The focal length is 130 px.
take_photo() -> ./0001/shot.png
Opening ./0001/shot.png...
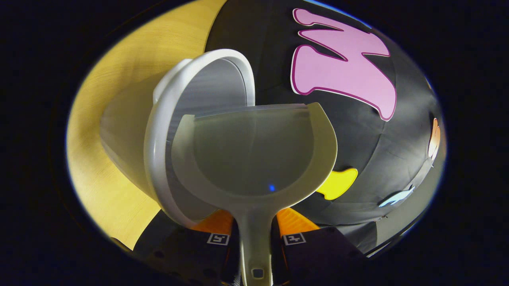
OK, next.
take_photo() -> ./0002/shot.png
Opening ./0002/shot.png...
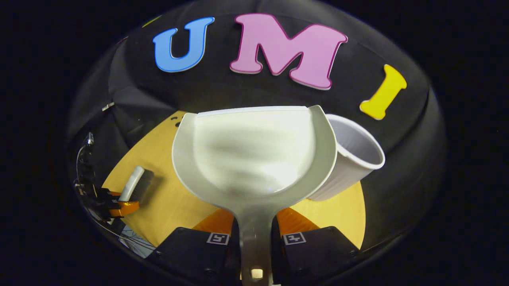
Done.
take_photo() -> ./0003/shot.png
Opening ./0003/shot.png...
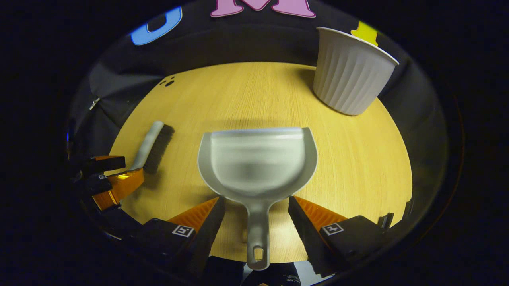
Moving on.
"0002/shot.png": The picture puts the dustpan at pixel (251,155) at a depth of 0.16m.
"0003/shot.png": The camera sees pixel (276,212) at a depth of 0.17m.
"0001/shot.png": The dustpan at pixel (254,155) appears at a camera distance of 0.16m.
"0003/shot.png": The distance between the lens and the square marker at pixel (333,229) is 0.06m.
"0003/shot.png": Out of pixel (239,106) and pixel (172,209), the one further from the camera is pixel (239,106).
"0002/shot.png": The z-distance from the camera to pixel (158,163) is 0.34m.
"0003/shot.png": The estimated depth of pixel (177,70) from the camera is 0.42m.
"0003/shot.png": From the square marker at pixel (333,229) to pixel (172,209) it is 0.25m.
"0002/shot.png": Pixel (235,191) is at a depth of 0.14m.
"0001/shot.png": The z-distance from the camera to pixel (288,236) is 0.06m.
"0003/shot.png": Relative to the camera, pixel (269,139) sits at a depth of 0.23m.
